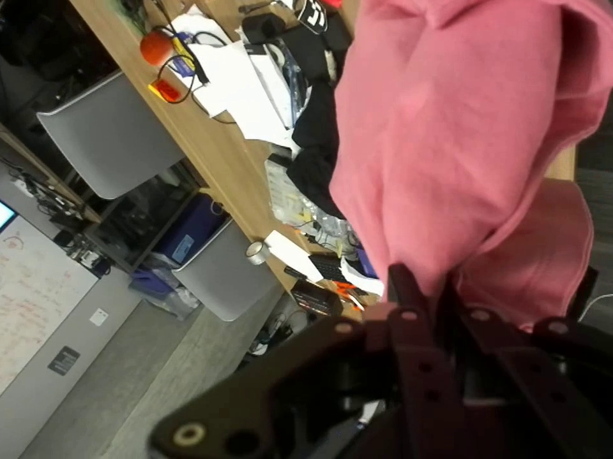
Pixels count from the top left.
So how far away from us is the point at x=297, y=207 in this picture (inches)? Estimated at 53 inches.
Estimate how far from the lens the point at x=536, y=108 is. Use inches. 6 inches.
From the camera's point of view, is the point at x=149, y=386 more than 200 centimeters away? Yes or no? Yes.
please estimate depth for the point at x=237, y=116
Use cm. The point at x=237, y=116 sits about 125 centimeters away.
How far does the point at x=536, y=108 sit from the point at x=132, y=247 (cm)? Straight line: 395 centimeters.
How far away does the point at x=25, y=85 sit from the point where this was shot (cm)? Roughly 311 centimeters.
